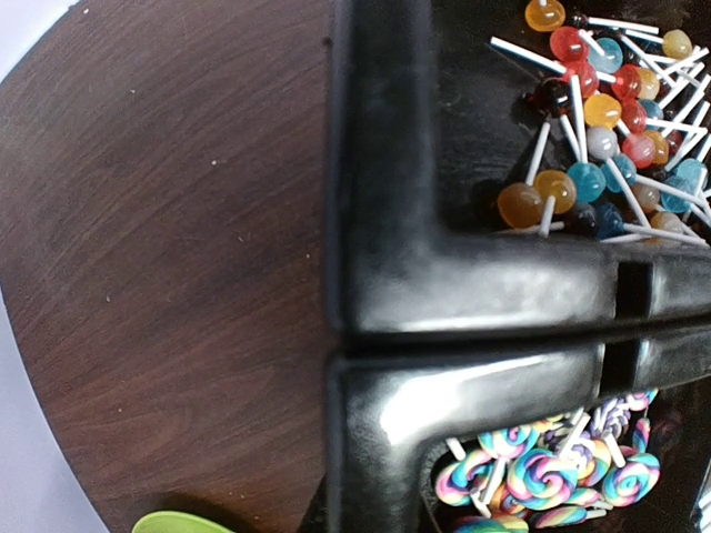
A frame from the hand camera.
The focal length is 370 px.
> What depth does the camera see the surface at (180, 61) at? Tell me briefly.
Depth: 9 inches.
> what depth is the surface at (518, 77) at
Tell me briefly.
Roughly 4 inches from the viewpoint.
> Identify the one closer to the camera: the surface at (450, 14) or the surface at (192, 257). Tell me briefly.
Going with the surface at (450, 14).
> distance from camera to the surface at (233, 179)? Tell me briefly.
About 9 inches from the camera.
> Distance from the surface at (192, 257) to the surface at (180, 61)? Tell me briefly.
That's roughly 6 inches.
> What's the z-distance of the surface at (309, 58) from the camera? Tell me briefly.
About 9 inches.
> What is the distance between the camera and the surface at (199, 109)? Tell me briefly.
Maybe 9 inches.
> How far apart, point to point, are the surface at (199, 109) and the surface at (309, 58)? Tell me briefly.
Roughly 3 inches in a straight line.
